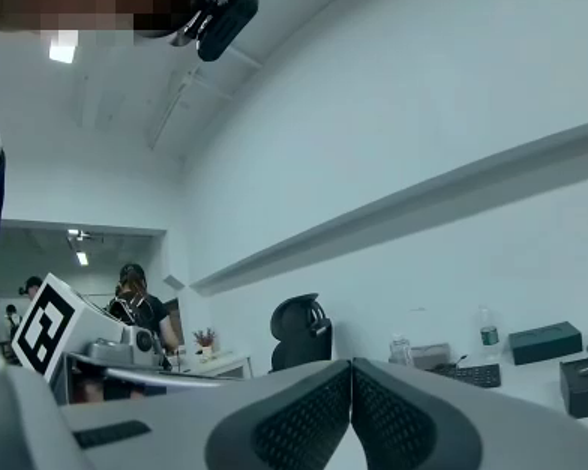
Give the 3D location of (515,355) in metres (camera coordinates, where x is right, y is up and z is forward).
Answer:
(0.693, -0.397, 0.446)

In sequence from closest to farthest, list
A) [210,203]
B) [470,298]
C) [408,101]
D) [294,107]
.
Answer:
1. [470,298]
2. [408,101]
3. [294,107]
4. [210,203]

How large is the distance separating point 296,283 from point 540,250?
4.252ft

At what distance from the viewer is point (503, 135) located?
1.743 feet

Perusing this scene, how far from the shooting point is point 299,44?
1434 mm

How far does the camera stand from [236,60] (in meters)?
1.78

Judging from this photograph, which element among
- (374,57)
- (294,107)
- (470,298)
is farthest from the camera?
(294,107)

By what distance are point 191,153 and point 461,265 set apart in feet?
9.90

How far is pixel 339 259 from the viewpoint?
119.5 centimetres

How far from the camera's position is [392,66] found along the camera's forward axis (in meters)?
0.88

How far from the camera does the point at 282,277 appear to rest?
1.53 m

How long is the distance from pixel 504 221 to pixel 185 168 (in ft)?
10.59

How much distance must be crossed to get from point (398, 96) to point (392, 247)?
690 millimetres

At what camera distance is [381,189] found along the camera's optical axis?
2.889 ft

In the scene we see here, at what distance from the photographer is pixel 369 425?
0.248 feet

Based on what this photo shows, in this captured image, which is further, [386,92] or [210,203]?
[210,203]

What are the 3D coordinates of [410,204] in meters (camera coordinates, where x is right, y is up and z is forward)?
(0.513, 0.143, 0.920)

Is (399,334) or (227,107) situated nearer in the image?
(399,334)

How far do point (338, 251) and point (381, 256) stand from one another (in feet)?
0.86

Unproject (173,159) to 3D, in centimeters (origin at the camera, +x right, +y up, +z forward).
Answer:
(-157.8, 95.2, 287.5)

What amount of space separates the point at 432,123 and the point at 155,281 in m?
3.48

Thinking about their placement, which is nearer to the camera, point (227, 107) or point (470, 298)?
point (470, 298)

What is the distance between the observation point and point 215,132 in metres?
2.26
